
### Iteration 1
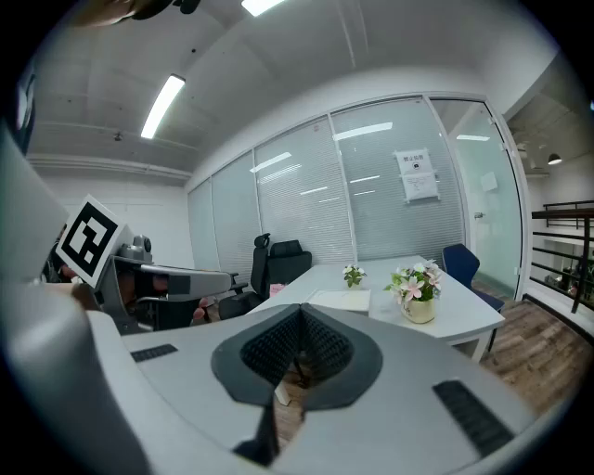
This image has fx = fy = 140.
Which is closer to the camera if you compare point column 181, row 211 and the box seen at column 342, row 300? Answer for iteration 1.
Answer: the box seen at column 342, row 300
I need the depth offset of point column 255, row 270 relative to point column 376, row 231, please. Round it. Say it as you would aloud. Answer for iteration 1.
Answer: one foot

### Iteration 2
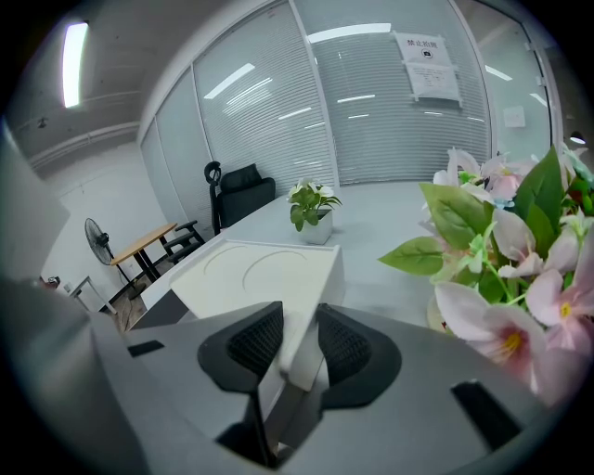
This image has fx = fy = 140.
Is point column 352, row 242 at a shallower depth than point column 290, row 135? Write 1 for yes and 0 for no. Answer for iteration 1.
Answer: 1
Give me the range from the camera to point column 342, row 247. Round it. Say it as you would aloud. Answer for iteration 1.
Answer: four feet
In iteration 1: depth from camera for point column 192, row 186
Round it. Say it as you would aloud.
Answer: eight feet
